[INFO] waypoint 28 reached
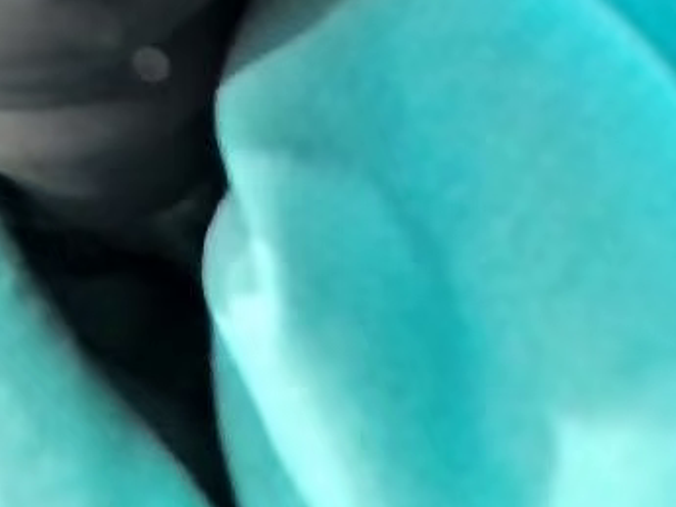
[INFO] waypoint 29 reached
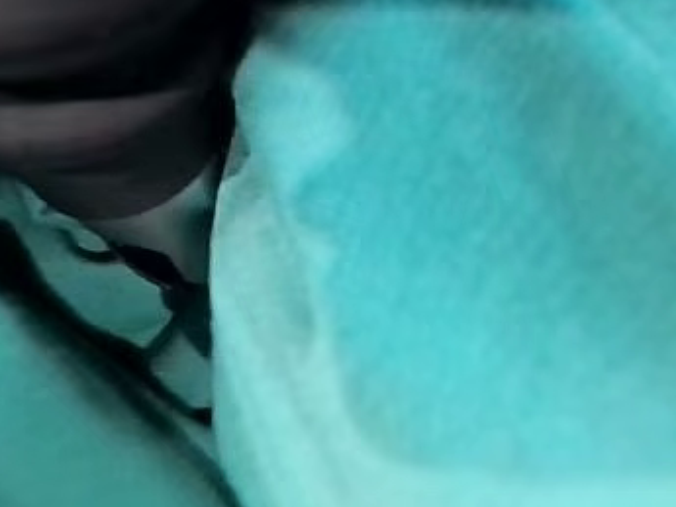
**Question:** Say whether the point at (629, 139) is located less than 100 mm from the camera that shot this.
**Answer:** Yes.

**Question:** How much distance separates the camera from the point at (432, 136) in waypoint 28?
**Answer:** Roughly 65 mm.

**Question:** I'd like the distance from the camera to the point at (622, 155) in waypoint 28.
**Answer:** Roughly 63 mm.

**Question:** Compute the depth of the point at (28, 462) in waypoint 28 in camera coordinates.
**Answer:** Roughly 75 mm.

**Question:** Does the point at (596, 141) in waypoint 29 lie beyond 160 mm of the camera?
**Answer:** No.

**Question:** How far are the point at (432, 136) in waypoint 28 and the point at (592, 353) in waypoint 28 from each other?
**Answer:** Roughly 27 mm.

